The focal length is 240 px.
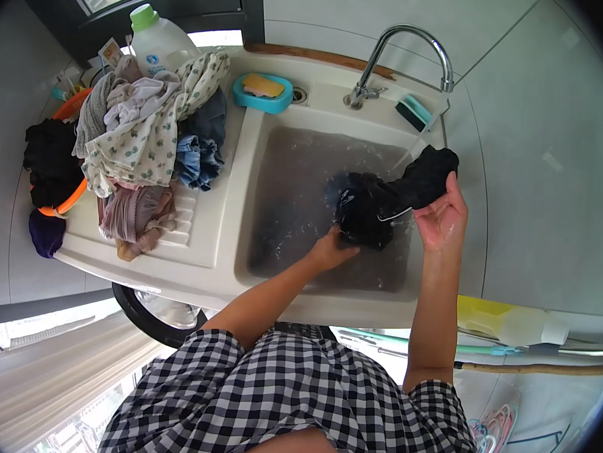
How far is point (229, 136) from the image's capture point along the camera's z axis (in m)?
0.50

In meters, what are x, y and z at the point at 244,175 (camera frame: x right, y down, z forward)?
(-0.121, -0.108, 0.485)

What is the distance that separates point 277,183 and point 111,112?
40.9cm

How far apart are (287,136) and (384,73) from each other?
1.011ft

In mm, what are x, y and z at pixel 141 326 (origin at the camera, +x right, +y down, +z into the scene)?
(-522, 333, 595)

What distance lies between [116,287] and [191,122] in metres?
0.63

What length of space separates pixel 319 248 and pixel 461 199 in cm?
29.3

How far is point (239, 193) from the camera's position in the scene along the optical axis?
479mm

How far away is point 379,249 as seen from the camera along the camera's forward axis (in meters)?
0.56

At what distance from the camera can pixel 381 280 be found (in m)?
0.54

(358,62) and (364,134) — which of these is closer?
(358,62)

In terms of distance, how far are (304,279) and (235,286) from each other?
0.14 m

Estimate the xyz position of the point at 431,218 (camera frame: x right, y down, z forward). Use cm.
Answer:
(18.7, -1.2, 30.4)

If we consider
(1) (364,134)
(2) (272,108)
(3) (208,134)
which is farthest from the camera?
(1) (364,134)

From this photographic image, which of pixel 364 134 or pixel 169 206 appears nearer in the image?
pixel 169 206

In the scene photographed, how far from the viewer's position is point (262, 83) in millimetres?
494

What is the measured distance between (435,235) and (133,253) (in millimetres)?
564

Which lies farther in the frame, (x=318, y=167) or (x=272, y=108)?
(x=318, y=167)

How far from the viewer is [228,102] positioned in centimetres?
50.2

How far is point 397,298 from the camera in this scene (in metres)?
0.51

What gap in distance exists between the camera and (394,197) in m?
0.34

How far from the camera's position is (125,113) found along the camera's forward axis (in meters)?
0.30

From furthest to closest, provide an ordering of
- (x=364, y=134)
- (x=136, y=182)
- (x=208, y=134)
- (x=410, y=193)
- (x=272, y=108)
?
1. (x=364, y=134)
2. (x=272, y=108)
3. (x=208, y=134)
4. (x=136, y=182)
5. (x=410, y=193)
